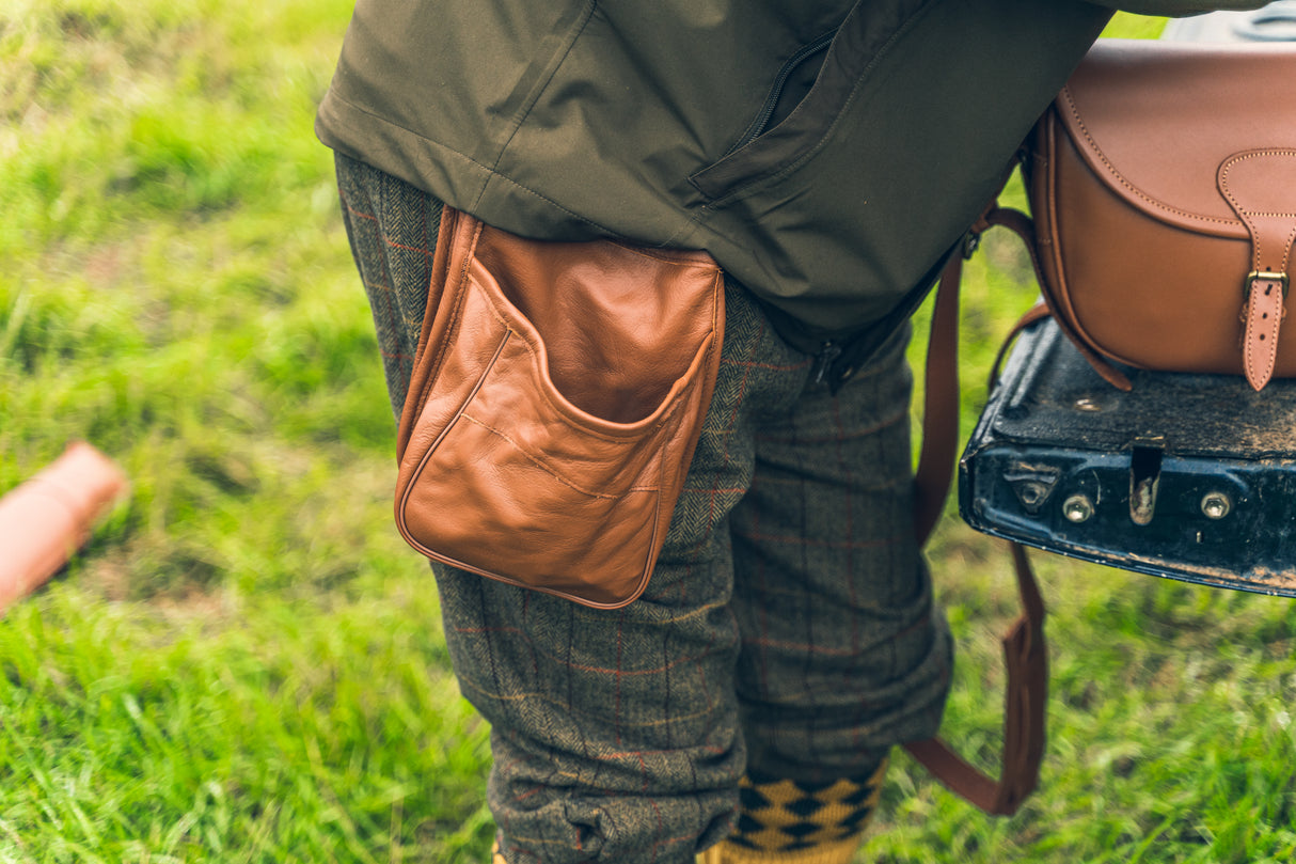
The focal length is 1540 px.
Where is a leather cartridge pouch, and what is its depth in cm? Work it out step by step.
Pixel: (555, 409)
Edge pixels: (516, 584), (594, 241)
Size in the image = sqrt((594 - 516)^2 + (584 - 241)^2) = 352 px
Physical size: about 24.3 cm
Depth = focal length * physical size / size in the image = 1540 * 24.3 / 352 = 106.3 cm
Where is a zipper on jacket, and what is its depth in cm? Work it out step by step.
Pixel: (780, 84)
Edge pixels: (731, 152), (830, 30)
Size in the image = sqrt((830 - 731)^2 + (152 - 30)^2) = 157 px
Physical size: about 10.4 cm
Depth = focal length * physical size / size in the image = 1540 * 10.4 / 157 = 102.0 cm
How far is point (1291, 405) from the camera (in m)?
1.169
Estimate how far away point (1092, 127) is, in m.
1.116
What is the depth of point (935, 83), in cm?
103.0
